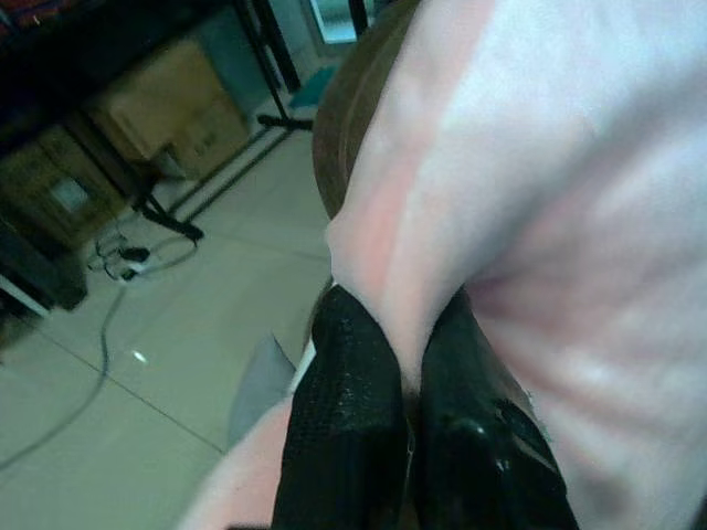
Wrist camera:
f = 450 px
Depth to the spot at pixel (362, 274), please. (in meters)
=> 0.074 m
Farther one, the spot at pixel (558, 390) or the spot at pixel (309, 377)?
=> the spot at pixel (558, 390)
How far does the camera sit from the spot at pixel (508, 22) in meters?
=> 0.078 m
What's the distance to the spot at pixel (642, 130) from the camera position in meters?
=> 0.077 m
